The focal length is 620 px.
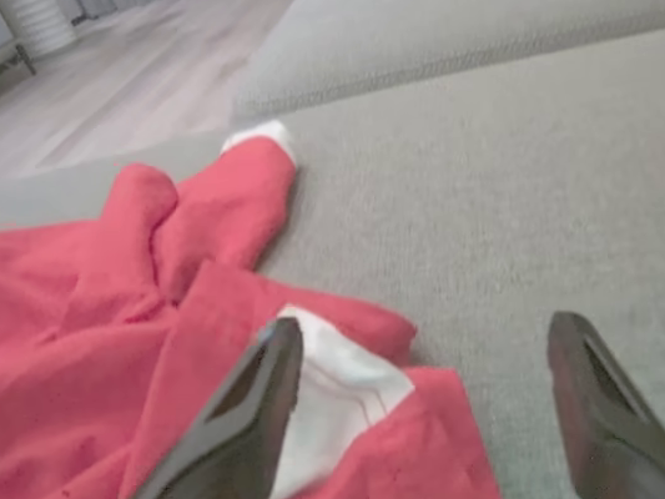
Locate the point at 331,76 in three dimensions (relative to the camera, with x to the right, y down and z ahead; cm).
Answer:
(0.1, -17.0, 62.5)

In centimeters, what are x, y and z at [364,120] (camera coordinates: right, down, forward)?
(2.1, -7.9, 38.2)

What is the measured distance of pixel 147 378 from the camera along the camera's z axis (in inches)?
8.09

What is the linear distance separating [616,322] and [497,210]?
0.265ft

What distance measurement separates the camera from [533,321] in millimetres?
202

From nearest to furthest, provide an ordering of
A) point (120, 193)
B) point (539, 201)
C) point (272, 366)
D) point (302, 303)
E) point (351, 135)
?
point (272, 366) → point (302, 303) → point (539, 201) → point (120, 193) → point (351, 135)

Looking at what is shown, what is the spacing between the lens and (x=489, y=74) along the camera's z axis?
1.301ft

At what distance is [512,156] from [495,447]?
0.16 meters

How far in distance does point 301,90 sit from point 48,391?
0.48 meters

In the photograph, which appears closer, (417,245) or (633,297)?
(633,297)

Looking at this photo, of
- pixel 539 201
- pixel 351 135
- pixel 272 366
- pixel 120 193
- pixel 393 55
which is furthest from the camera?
pixel 393 55

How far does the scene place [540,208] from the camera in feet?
0.81

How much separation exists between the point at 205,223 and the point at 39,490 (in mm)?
125

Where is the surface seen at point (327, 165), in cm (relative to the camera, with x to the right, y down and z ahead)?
(-0.2, -4.5, 34.1)

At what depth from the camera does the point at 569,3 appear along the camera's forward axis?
22.15 inches

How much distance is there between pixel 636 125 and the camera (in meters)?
0.28

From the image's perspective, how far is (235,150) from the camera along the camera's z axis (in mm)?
336

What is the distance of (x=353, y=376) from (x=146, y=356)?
7.9 centimetres

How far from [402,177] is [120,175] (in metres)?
0.14

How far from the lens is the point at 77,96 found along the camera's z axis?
243.0 centimetres

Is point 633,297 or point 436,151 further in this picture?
point 436,151

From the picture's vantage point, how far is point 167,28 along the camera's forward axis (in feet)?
9.91

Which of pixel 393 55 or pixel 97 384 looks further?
pixel 393 55
